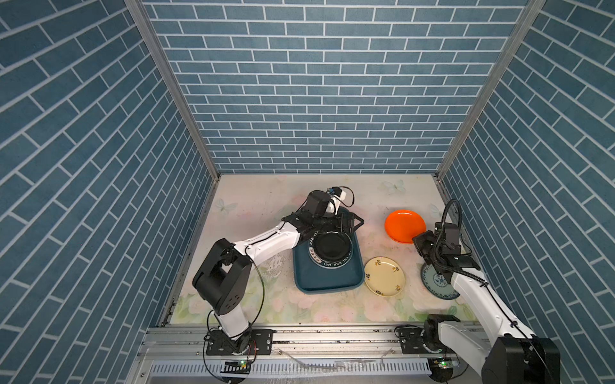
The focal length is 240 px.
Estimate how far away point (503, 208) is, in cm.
85.1
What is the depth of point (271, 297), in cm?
84.9
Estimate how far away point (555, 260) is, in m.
0.668
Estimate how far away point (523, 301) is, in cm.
76.9
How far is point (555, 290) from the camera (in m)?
0.662
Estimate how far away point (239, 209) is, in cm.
110.8
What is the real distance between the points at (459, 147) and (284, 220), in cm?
95.1
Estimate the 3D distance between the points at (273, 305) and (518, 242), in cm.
86.0
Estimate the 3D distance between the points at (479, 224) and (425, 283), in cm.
36.5
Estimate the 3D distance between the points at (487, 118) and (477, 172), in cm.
22.0
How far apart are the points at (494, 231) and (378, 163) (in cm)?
58.1
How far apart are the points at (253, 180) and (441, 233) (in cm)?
92.7
